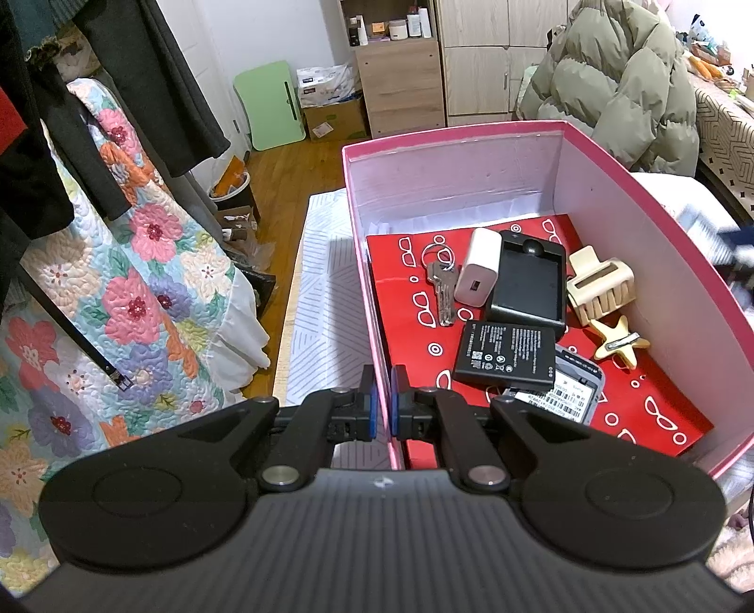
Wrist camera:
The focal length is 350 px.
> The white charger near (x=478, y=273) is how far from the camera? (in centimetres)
22.4 centimetres
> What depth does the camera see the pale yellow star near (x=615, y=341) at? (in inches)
8.0 inches
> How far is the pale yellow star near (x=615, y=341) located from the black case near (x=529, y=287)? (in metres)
0.076 metres
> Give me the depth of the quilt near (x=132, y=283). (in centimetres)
57.1 centimetres
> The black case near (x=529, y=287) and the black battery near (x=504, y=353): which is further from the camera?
the black case
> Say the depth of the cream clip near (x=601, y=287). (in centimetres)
21.4 centimetres
